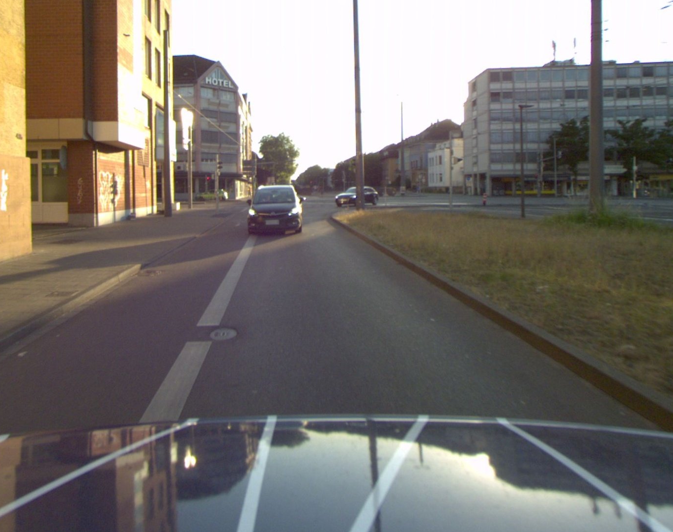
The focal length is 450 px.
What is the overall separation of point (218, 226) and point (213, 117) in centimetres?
5211

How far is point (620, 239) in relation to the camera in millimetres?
11979

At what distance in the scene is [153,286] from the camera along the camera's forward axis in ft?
24.9

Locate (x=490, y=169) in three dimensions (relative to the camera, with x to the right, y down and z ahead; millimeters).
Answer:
(22765, -14983, 70905)

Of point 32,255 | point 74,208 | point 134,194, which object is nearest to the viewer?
point 32,255

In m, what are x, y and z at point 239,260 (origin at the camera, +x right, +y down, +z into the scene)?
(-2.31, -0.15, 10.30)

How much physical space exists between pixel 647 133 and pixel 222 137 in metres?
57.4

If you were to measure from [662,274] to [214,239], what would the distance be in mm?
11111

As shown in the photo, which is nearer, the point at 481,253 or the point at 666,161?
the point at 481,253

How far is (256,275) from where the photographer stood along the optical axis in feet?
27.9

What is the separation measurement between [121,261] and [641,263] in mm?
10710

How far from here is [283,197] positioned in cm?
1715

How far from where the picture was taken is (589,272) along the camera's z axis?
852 cm

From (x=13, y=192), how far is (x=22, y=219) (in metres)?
0.65

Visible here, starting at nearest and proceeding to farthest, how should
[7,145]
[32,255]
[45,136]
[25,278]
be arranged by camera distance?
[25,278] < [7,145] < [32,255] < [45,136]

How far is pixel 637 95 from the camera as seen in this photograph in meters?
70.7

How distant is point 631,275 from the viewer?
856 centimetres

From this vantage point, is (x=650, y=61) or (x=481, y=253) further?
(x=650, y=61)

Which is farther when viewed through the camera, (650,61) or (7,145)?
(650,61)

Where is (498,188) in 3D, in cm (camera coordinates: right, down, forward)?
(2518, -1273, 7505)

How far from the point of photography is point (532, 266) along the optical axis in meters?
9.06

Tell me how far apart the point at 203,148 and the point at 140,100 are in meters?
41.9

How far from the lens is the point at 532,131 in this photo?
230ft
